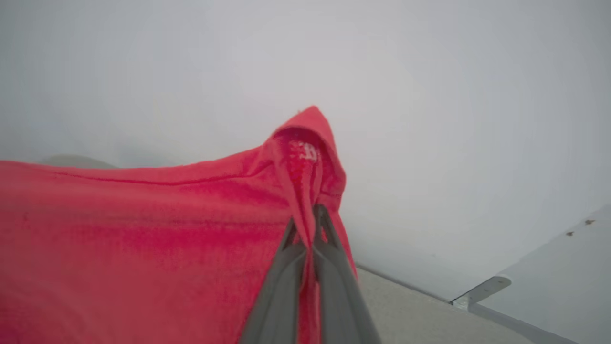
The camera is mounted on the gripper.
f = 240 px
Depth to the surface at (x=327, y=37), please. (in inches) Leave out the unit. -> 11.1
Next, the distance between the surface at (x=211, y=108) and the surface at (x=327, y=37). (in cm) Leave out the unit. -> 24.0
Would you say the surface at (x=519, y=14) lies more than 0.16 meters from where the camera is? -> Yes
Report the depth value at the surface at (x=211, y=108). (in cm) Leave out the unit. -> 41.7
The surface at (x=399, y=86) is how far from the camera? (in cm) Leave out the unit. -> 29.5
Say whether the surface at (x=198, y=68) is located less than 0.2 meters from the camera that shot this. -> No
